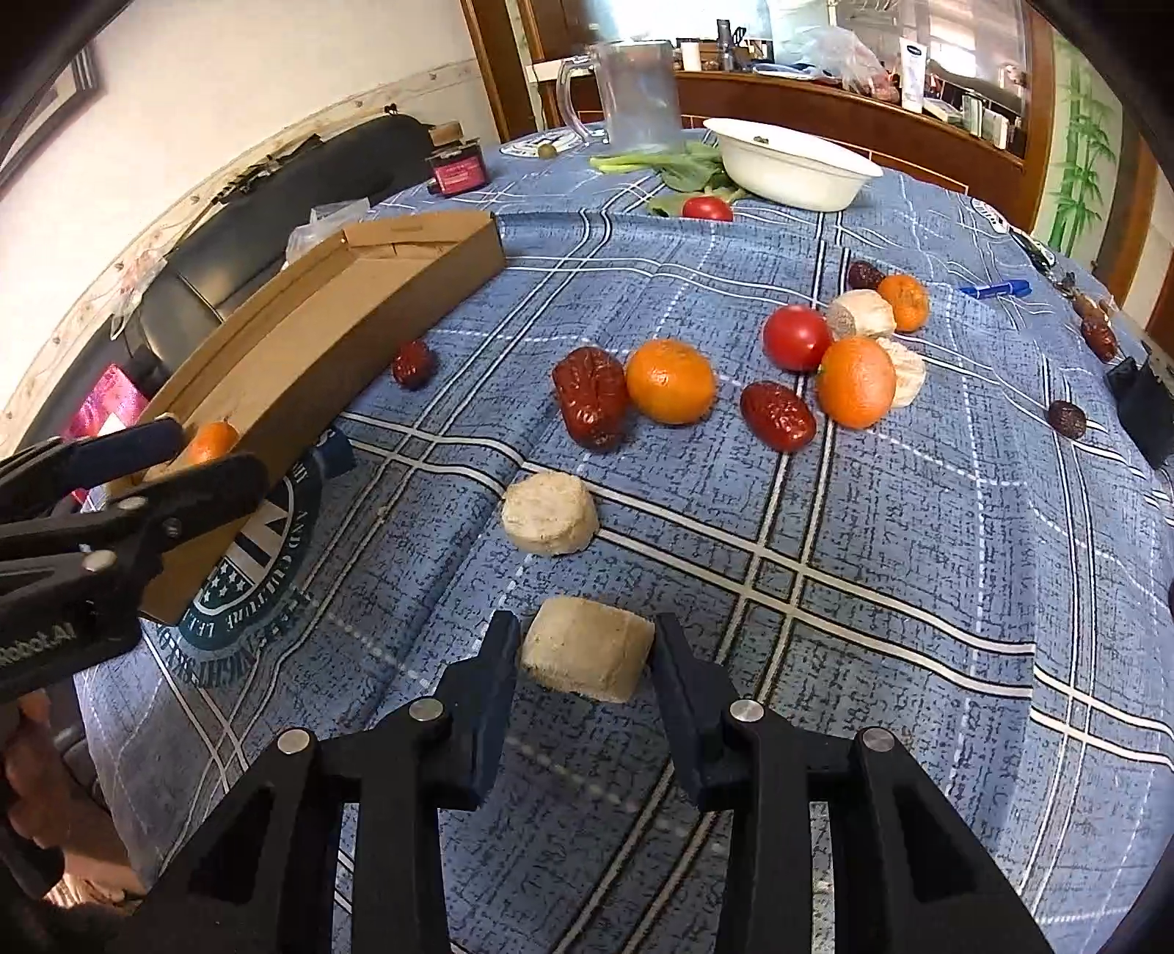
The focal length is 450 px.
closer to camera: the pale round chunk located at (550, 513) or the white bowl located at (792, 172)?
pale round chunk
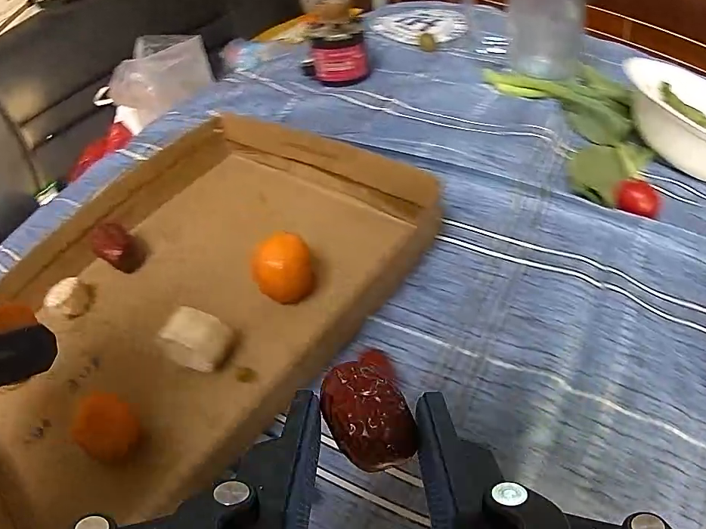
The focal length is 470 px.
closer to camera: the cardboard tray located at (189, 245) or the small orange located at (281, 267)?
small orange
